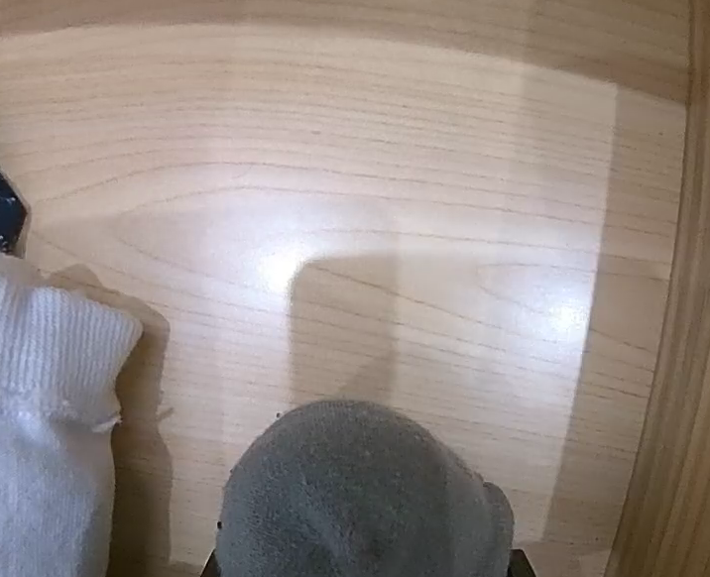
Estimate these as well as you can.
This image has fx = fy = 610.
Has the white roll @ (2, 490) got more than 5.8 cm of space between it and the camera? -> yes
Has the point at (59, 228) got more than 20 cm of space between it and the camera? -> no
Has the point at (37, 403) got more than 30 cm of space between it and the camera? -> no
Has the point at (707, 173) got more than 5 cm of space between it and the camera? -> yes
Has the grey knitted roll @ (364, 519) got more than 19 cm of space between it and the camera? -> no
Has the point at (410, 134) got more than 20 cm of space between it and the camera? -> no
